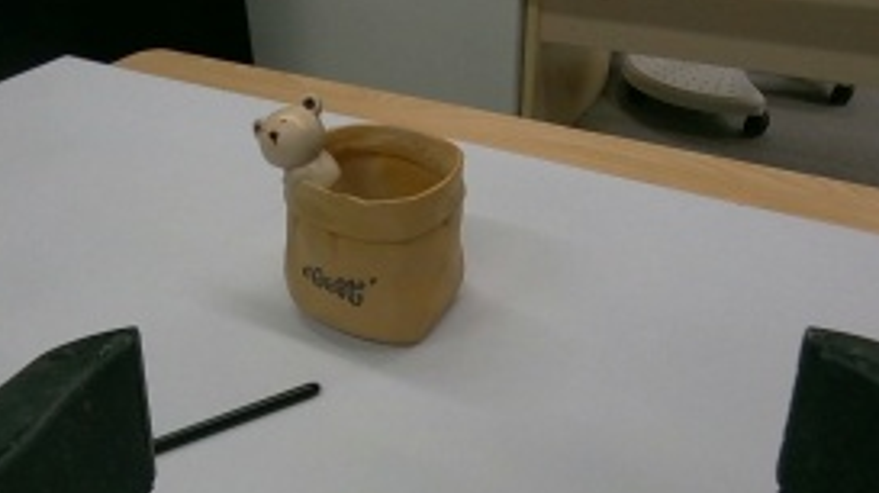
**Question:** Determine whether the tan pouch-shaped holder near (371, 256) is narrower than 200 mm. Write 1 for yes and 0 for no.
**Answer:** 1

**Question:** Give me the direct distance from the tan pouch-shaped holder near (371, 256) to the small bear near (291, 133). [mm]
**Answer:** 58

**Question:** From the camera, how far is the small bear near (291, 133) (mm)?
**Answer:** 277

